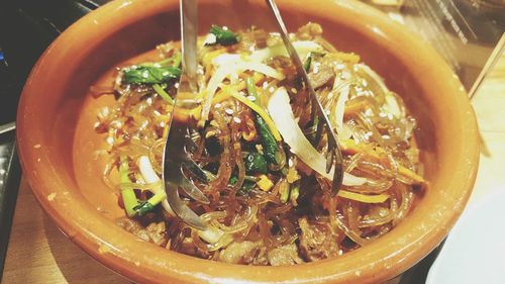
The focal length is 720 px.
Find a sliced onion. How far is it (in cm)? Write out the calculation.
Location: (300, 139)
Opposite edges: (270, 99), (346, 185)
Size in the image = √((346 - 270)² + (185 - 99)²) = 115 px
True size ≈ 5.9 cm
Distance from the camera = focal length × true size / size in the image = 720 × 5.9 / 115 = 36.9 cm
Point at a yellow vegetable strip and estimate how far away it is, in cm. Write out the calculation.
Location: (375, 154)
Opposite edges: (338, 139), (425, 181)
Size in the image = √((425 - 338)² + (181 - 139)²) = 97 px
True size ≈ 5.0 cm
Distance from the camera = focal length × true size / size in the image = 720 × 5.0 / 97 = 37.1 cm
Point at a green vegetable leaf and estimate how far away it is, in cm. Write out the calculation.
Location: (150, 74)
Opposite edges: (124, 76), (180, 73)
Size in the image = √((180 - 124)² + (76 - 73)²) = 56 px
True size ≈ 3.2 cm
Distance from the camera = focal length × true size / size in the image = 720 × 3.2 / 56 = 41.1 cm
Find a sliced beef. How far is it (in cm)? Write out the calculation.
Location: (243, 253)
Opposite edges: (219, 254), (264, 253)
Size in the image = √((264 - 219)² + (254 - 253)²) = 45 px
True size ≈ 2.2 cm
Distance from the camera = focal length × true size / size in the image = 720 × 2.2 / 45 = 35.2 cm
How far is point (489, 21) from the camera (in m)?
0.43
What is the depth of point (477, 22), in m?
0.44
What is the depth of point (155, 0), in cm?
43.8
